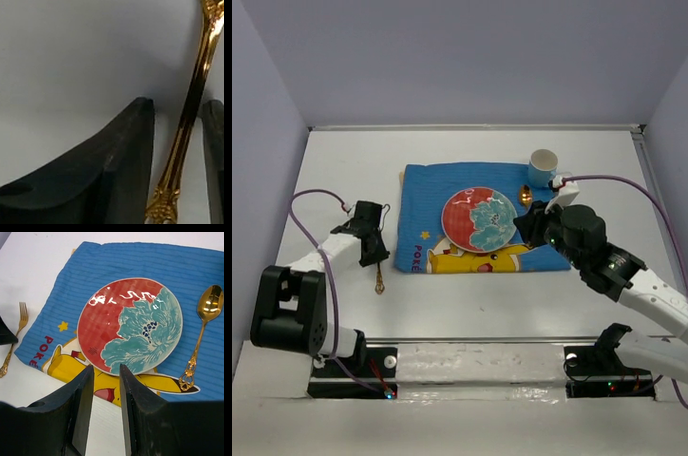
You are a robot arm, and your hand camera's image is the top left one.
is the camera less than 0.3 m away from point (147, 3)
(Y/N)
Y

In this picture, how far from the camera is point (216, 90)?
about 14.3 cm

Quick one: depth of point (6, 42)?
about 14.5 cm

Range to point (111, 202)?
about 9.0 cm

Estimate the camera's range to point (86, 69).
about 14.6 cm

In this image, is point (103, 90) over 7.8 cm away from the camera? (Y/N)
Y

